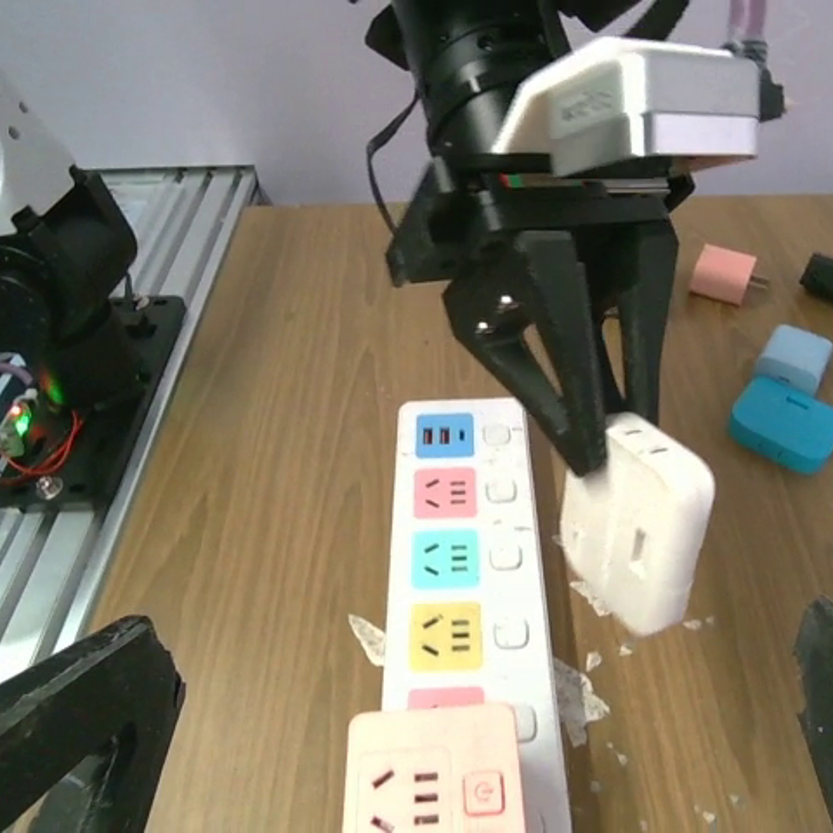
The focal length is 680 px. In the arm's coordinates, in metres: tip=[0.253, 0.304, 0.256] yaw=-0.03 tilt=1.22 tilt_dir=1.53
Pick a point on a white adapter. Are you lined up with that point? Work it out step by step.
White adapter: pixel (632, 516)
Going straight down, the gripper lands: below the image
Error right in the image ≈ 0.048 m
Error up in the image ≈ 0.084 m
Image right, in the arm's axes = (cos(yaw), sin(yaw)) = (cos(-0.03), sin(-0.03)) = (1.000, -0.030)
Image up, in the arm's axes = (-sin(yaw), cos(yaw)) = (0.030, 1.000)
Move = error right * image right + error up * image up = 0.048 * (1.000, -0.030) + 0.084 * (0.030, 1.000) = (0.051, 0.083) m
New position = tip + move = (0.253, 0.304) + (0.051, 0.083) = (0.304, 0.387) m
Length of the move = sqrt(0.051^2 + 0.083^2) = 0.097 m
Lined up (within 0.02 m)? 0.097 >= 0.02, so no
